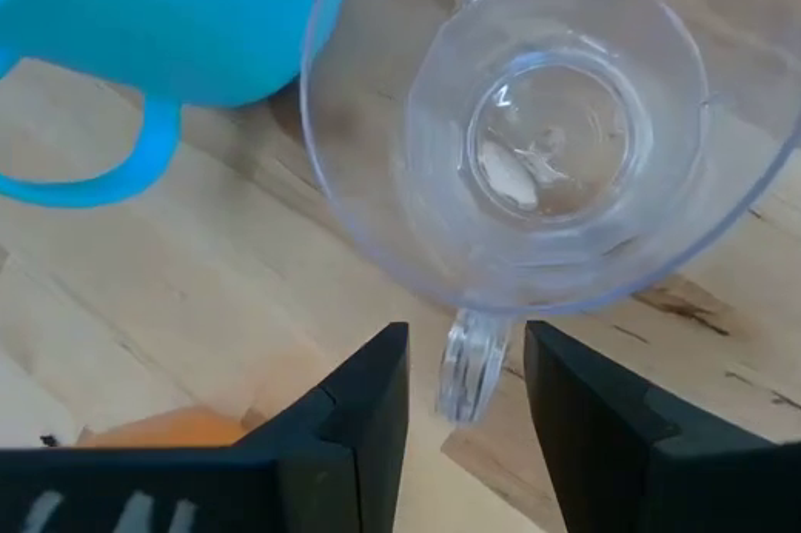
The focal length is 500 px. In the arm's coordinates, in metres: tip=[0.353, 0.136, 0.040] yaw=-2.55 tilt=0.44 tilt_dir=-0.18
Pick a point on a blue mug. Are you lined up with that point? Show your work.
Blue mug: pixel (191, 39)
Where the gripper would land: (510, 308)
Error right in the image ≈ -0.067 m
Error up in the image ≈ 0.069 m
Image right, in the arm's axes = (cos(yaw), sin(yaw)) = (cos(-2.55), sin(-2.55)) = (-0.830, -0.558)
Image up, in the arm's axes = (-sin(yaw), cos(yaw)) = (0.558, -0.830)
Move = error right * image right + error up * image up = -0.067 * (-0.830, -0.558) + 0.069 * (0.558, -0.830) = (0.094, -0.020) m
New position = tip + move = (0.353, 0.136) + (0.094, -0.020) = (0.447, 0.116) m
Distance to move = sqrt(0.094^2 + (-0.020)^2) = 0.096 m
Lined up (within 0.02 m)? 0.096 >= 0.02, so no
